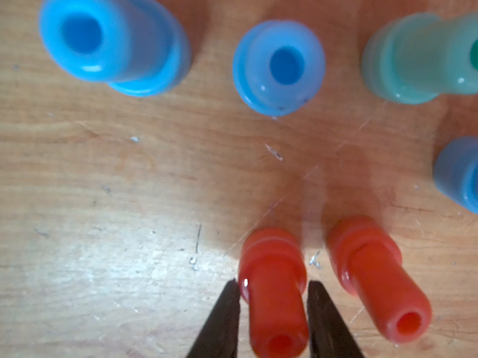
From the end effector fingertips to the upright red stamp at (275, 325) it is 2 centimetres.
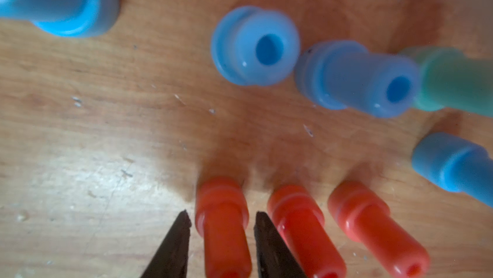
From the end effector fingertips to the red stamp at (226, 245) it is 2 centimetres.
